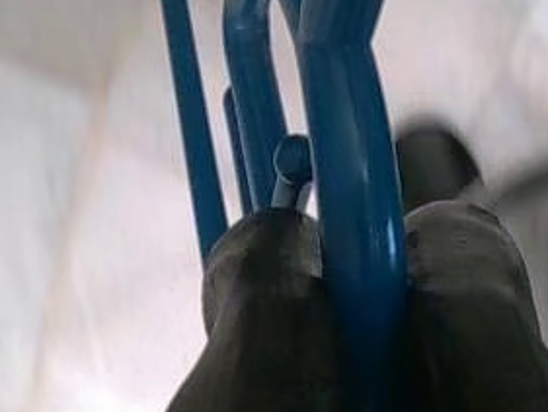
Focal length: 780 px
How far away from the viewer does the spot at x=488, y=24 sit?
=> 55.7 cm
Is the spot at x=151, y=180 farther from the camera than the spot at x=330, y=241? Return a boolean.
=> true
i need the depth for the spot at x=24, y=14
=> 59.8 cm
Relative to the camera, is the spot at x=508, y=391 farther off than the spot at x=75, y=30? Return a boolean.
=> false
Has the spot at x=108, y=315 got more than 100 cm of space between it and the camera? Return a boolean.
=> false
how far is the spot at x=508, y=391 from the spot at x=151, y=180 in real life
=> 55.3 cm
